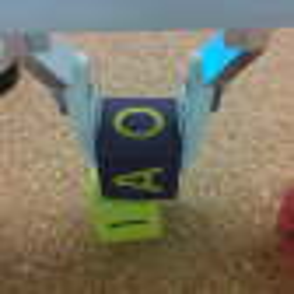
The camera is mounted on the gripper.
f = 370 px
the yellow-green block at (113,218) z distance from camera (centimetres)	18.6
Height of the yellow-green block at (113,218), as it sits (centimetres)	3.4
